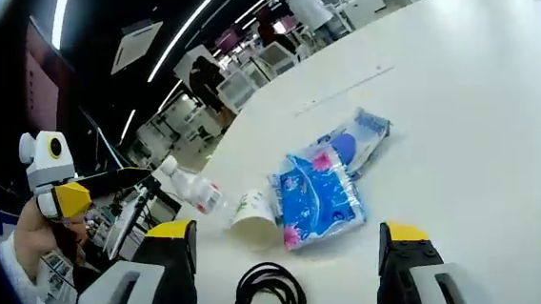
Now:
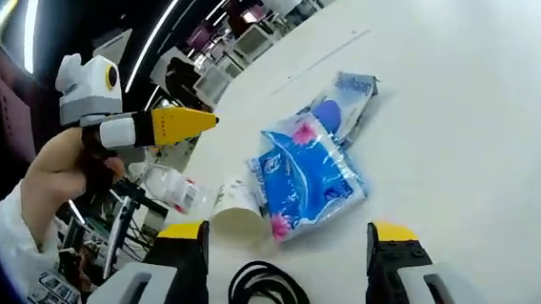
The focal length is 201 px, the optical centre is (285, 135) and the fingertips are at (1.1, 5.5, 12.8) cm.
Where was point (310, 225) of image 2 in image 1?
[317, 238]
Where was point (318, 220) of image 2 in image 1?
[324, 235]
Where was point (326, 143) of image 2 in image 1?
[339, 173]
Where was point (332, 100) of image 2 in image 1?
[350, 134]
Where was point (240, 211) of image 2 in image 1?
[260, 219]
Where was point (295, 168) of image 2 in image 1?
[311, 190]
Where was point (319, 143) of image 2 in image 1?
[334, 172]
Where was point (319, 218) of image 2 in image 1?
[325, 234]
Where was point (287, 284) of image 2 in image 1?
[290, 283]
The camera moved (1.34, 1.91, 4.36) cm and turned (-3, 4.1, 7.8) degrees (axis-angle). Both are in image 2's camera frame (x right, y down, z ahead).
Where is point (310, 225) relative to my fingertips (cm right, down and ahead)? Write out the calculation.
Same point in image 1: (317, 238)
Lens distortion: too large to triangulate
Depth ≈ 15.5 cm
Right of the camera ≈ 2.1 cm
Down from the camera ≈ 7.5 cm
Offset = (right, down, depth) - fingertips = (2.1, 7.5, 15.5) - (1.1, 5.5, 12.8) = (1.0, 2.0, 2.7) cm
Between the fingers? no
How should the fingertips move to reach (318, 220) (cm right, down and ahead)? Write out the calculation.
Same point in image 1: (324, 235)
Lens distortion: too large to triangulate
Depth ≈ 15.6 cm
Right of the camera ≈ 2.7 cm
Down from the camera ≈ 7.1 cm
Offset = (right, down, depth) - fingertips = (2.7, 7.1, 15.6) - (1.1, 5.5, 12.8) = (1.6, 1.6, 2.8) cm
Between the fingers? no
